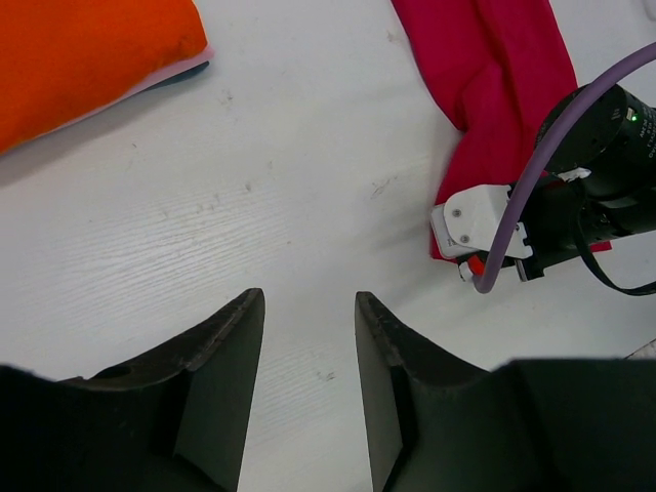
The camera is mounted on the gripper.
If the robot kept only the left half of the image, would the red cloth at 493,58 still be visible? Answer: no
From the middle of the image, which direction, left or right, should a sideways sweep go so that it reaches the border having never met the red cloth at 493,58? Answer: left
